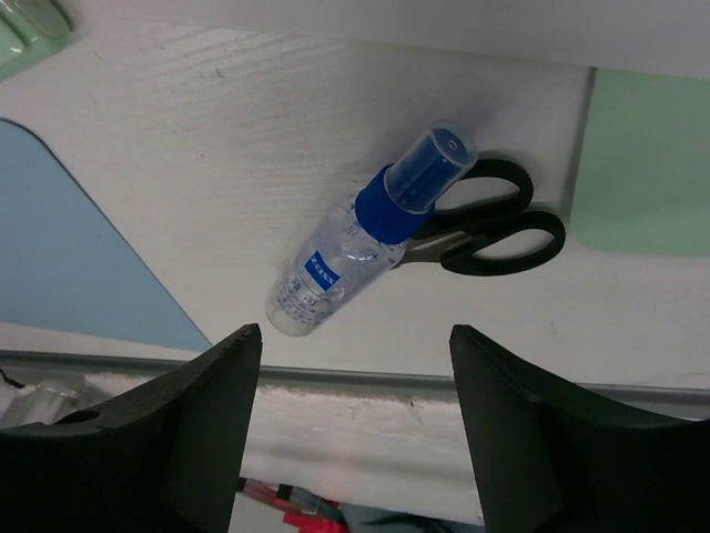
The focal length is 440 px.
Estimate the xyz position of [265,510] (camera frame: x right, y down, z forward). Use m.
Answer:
(-0.233, 0.590, 1.062)

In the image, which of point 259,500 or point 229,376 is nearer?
point 229,376

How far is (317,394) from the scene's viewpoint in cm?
36.0

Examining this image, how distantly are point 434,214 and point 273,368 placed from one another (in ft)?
0.764

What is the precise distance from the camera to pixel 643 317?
198 millimetres

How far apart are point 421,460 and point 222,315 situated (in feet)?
1.000

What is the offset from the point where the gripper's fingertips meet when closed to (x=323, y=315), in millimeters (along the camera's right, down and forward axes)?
(-14, -3, 46)

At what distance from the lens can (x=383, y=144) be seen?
0.147 meters

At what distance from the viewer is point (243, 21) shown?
121mm

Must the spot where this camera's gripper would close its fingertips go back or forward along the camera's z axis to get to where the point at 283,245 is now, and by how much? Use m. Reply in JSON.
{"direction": "forward", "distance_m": 0.058}

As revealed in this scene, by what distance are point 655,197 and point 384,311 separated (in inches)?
5.43

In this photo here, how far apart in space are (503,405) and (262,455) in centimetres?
63.2

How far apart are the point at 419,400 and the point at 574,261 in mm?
185

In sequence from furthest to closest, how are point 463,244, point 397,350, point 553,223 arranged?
point 397,350
point 463,244
point 553,223

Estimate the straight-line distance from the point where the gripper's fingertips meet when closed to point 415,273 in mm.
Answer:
66

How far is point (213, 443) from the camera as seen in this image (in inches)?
4.02

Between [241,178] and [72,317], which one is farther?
[72,317]

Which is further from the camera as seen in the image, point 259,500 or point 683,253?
point 259,500

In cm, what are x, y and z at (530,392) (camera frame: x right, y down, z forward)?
(3.4, 2.4, 8.6)

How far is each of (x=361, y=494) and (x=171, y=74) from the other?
787mm

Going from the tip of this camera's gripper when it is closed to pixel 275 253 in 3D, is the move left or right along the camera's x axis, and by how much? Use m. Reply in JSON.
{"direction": "left", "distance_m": 0.039}

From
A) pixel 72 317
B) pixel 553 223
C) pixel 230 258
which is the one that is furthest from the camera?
pixel 72 317

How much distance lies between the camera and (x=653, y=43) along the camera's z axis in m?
0.104

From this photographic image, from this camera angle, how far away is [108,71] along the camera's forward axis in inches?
5.66

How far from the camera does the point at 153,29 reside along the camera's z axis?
0.128 m

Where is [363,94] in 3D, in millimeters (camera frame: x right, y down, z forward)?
(1, -53, 133)

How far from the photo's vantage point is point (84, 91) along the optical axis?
0.153m
